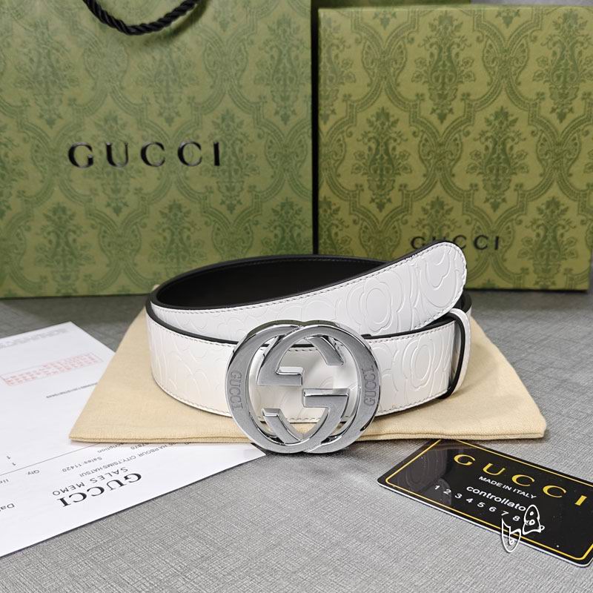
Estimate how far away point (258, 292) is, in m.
0.363
